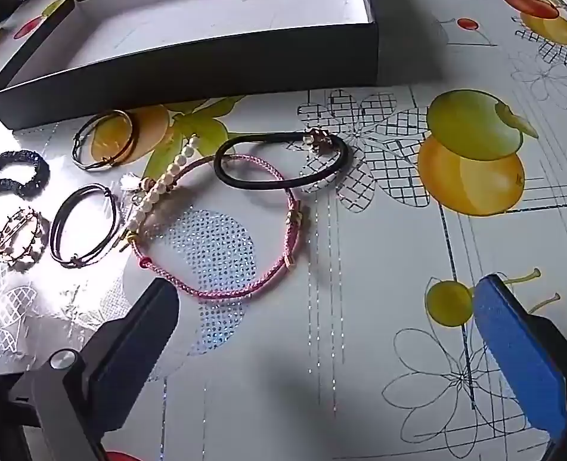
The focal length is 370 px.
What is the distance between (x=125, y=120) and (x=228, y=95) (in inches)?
2.79

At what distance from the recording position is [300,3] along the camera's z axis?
0.25 metres

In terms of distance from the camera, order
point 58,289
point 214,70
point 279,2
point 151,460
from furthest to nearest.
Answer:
point 279,2 → point 214,70 → point 58,289 → point 151,460

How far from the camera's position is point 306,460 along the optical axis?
0.11 meters

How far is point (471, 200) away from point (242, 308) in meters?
0.11

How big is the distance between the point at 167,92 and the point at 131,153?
1.74 inches

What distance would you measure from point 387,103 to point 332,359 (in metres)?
0.14

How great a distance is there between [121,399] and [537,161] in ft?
0.66

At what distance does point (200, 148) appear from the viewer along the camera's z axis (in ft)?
0.63

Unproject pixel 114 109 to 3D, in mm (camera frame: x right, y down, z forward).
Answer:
(-116, -77, 220)

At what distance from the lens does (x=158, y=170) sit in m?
0.19

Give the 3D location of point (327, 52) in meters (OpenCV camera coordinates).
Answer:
(0.022, -0.093, 0.176)

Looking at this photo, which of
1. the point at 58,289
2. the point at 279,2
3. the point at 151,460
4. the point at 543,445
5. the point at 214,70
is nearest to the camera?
the point at 543,445

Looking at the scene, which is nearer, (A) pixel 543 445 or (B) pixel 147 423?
(A) pixel 543 445

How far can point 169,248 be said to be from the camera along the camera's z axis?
16.3cm

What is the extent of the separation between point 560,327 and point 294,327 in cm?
10.8

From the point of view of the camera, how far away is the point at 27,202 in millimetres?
195

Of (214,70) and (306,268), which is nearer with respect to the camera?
(306,268)

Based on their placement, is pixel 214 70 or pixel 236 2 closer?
pixel 214 70

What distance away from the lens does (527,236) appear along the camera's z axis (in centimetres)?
13.7

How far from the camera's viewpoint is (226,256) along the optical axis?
15.7 centimetres

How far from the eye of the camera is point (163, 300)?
4.05 inches

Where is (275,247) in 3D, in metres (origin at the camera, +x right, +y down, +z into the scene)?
(-0.004, 0.007, 0.156)
